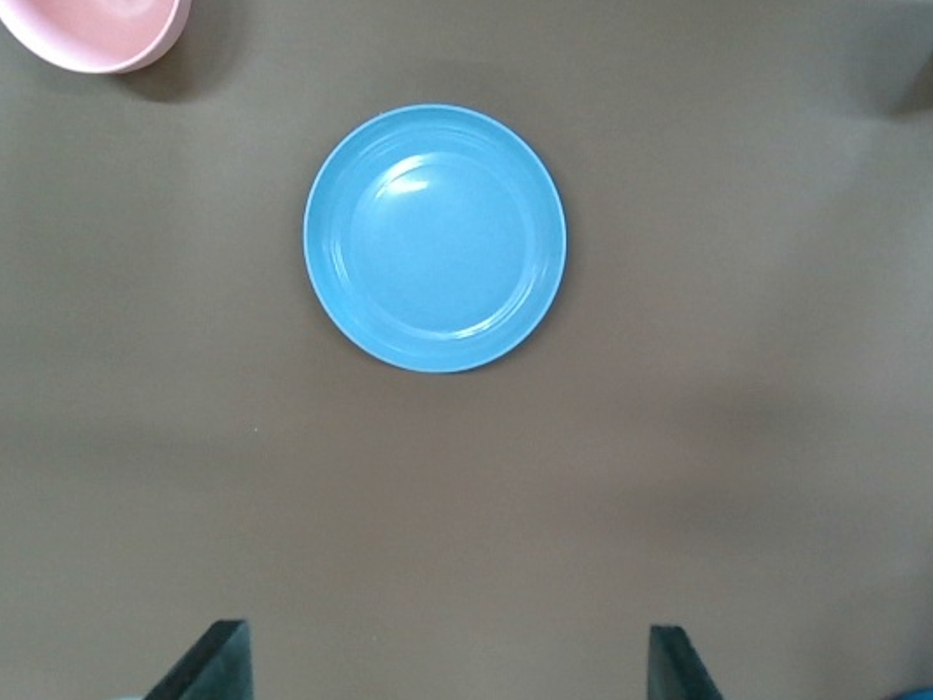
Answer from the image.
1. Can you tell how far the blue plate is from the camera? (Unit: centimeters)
52.5 centimeters
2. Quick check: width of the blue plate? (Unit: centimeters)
20.0 centimeters
